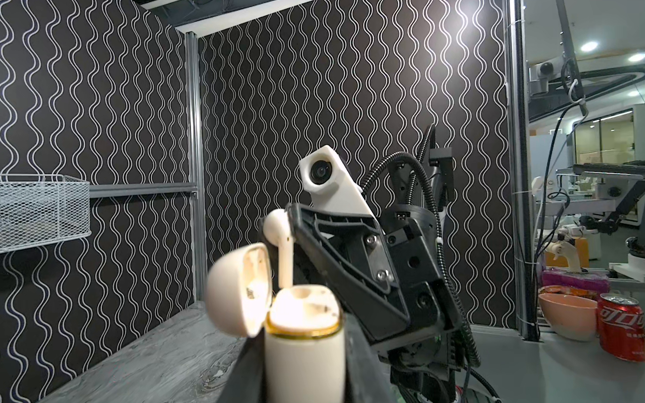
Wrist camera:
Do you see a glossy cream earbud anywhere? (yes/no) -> yes
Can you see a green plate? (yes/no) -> no
